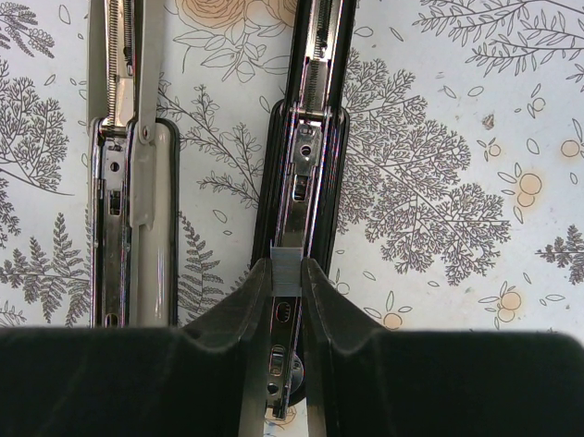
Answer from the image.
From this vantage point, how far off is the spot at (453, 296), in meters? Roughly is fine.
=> 0.19 m
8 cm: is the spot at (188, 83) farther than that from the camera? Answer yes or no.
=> yes
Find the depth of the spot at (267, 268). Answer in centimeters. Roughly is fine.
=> 13 cm
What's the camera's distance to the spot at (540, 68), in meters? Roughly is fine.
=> 0.17 m
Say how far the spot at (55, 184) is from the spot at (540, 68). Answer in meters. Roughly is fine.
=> 0.24 m
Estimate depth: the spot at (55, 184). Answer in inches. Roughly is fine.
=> 7 in
